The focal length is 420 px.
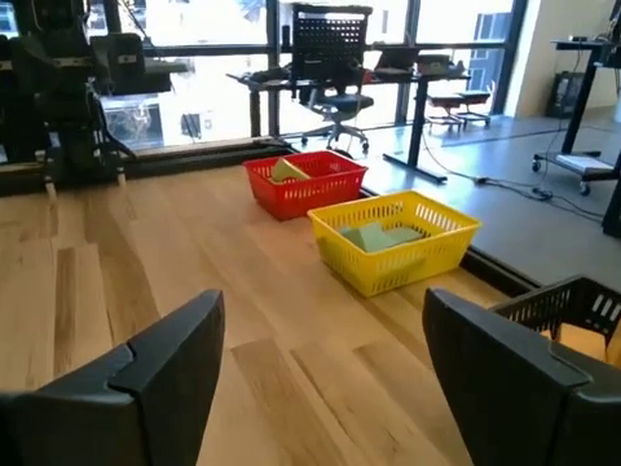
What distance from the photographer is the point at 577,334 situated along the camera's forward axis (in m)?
0.329

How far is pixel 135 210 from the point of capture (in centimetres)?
58.6

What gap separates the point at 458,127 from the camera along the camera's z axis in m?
5.119

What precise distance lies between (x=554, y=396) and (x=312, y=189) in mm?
514

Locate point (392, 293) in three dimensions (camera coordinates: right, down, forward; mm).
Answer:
(82, 61, 426)

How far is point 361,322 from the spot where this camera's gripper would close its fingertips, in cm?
28.3

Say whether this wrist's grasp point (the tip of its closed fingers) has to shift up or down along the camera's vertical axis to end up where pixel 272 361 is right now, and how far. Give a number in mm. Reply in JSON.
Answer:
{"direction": "down", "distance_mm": 84}

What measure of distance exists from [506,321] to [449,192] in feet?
10.715

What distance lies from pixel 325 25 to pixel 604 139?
3.366m

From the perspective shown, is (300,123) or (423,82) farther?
(300,123)

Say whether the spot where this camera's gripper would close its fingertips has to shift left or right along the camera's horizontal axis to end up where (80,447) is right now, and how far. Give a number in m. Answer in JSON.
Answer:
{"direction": "left", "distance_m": 0.030}

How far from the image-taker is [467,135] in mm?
4737

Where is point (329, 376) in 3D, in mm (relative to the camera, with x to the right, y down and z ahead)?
(14, 110, 324)

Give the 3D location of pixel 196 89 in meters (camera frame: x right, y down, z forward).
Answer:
(-0.952, -1.185, 3.423)

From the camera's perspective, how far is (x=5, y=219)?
1.786 feet

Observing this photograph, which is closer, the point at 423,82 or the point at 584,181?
the point at 423,82

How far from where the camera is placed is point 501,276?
1.418 ft

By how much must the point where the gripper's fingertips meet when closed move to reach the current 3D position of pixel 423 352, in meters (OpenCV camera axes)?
(0.088, 0.080, 0.242)

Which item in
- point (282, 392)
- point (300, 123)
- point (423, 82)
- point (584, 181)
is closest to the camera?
point (282, 392)

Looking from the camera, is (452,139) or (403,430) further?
(452,139)

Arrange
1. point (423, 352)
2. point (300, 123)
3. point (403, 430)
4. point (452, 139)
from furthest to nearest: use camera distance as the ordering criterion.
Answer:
point (452, 139), point (300, 123), point (423, 352), point (403, 430)

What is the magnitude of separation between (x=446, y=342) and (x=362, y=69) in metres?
2.625

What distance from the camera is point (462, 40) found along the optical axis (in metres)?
4.893

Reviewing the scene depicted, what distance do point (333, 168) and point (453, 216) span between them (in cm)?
24.1

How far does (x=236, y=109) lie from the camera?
11.739 feet

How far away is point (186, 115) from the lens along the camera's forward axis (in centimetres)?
347.3

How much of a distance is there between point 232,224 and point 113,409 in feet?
1.675
